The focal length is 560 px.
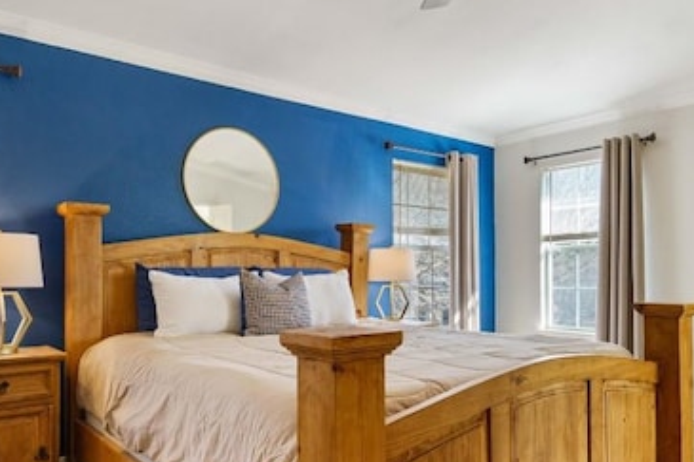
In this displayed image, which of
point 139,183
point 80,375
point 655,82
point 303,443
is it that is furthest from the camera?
point 655,82

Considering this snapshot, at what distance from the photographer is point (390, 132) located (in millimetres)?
4883

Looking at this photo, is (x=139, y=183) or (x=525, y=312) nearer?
(x=139, y=183)

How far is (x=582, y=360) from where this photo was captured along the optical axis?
2.02 metres

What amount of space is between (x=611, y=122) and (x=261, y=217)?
3.05 m

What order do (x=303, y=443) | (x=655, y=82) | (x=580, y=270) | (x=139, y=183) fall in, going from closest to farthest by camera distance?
(x=303, y=443), (x=139, y=183), (x=655, y=82), (x=580, y=270)

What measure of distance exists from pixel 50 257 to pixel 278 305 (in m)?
1.32

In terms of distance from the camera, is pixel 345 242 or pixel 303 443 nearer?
pixel 303 443

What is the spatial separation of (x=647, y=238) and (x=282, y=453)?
4.07 metres

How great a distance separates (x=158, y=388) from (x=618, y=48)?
3318mm

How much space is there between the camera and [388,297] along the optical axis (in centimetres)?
476

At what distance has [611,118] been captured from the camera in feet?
15.6

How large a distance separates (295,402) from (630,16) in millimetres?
2902

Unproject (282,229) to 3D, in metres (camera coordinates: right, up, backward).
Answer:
(-0.47, 0.00, -4.09)

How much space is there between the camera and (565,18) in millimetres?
3197

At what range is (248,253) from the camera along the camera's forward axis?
3.80 meters

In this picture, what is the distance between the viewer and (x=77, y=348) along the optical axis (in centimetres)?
298

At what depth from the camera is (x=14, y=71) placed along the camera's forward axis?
3071 millimetres

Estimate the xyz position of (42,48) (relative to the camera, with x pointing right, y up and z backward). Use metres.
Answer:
(-1.68, 0.99, -3.22)

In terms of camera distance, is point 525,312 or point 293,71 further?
point 525,312

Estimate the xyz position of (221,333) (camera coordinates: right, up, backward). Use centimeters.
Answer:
(-67, -56, -297)

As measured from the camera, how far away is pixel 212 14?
3.15m

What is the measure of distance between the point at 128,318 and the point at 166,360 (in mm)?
1193
